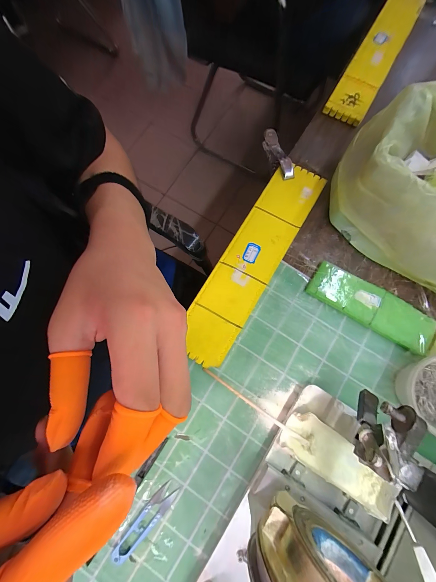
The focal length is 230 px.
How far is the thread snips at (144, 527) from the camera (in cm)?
28.9
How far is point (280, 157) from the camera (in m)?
0.39
